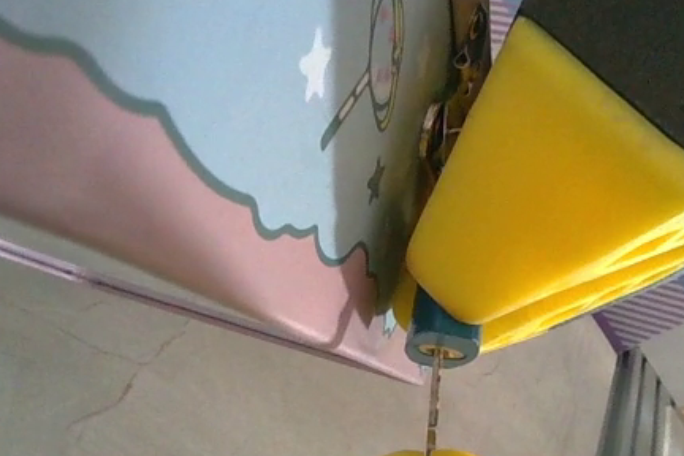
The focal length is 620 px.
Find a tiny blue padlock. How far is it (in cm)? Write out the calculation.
Pixel: (440, 331)
Endpoints: (411, 324), (480, 339)
Span in the image = sqrt((480 - 411)^2 + (339 - 324)^2) = 71 px
Physical span: about 1.0 cm
Depth = focal length * physical span / span in the image = 620 * 1.0 / 71 = 8.7 cm
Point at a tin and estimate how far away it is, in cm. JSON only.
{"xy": [149, 76], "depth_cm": 4.1}
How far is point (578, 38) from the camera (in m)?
0.07
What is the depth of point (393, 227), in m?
0.09
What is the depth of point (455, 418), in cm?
35.2
